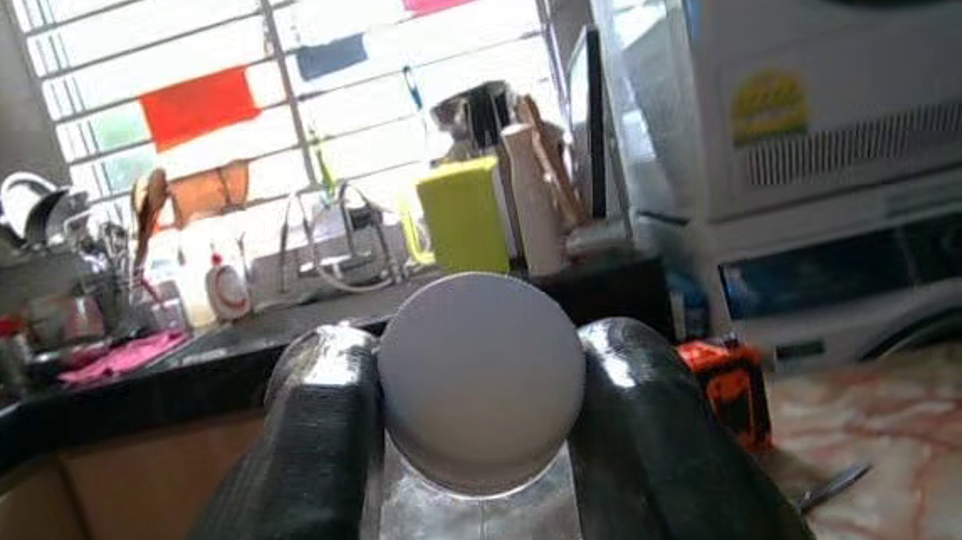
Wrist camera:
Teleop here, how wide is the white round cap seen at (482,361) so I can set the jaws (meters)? roughly 0.026 meters
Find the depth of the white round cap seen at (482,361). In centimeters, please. Somewhere near 9.0 centimeters.
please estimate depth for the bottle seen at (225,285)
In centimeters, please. The bottle seen at (225,285) sits about 156.0 centimeters away.
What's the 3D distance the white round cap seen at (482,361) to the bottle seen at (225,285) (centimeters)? The distance is about 154.6 centimeters.
